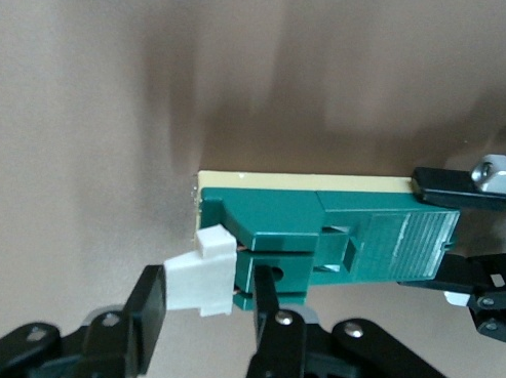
the white lever at x=199, y=281 offset above or below gripper aim (wrist camera) - Up: 1.2 cm.
depth at the white lever at x=199, y=281 - 14.8 cm.
